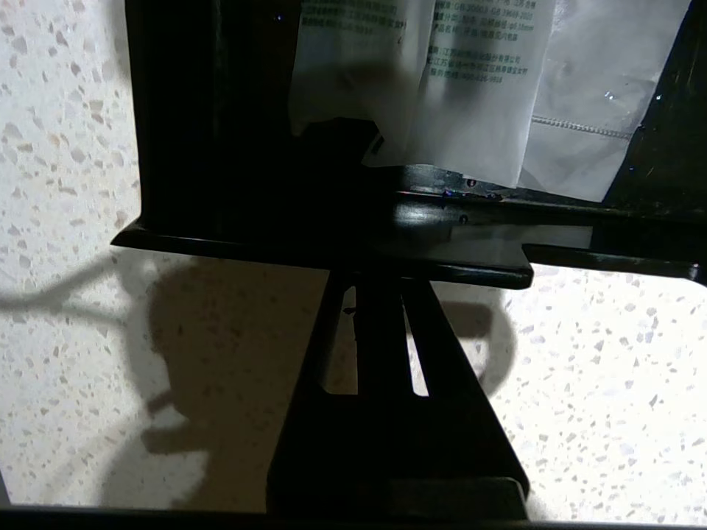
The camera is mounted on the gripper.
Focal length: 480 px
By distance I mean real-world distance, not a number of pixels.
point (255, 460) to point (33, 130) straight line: 14.4 centimetres
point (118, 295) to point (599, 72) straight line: 16.2 centimetres
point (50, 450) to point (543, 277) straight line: 20.9 centimetres
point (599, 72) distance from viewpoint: 12.2 centimetres
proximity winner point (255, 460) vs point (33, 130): point (33, 130)
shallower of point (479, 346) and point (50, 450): point (479, 346)
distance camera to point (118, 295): 16.5 centimetres
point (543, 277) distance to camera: 15.8 centimetres
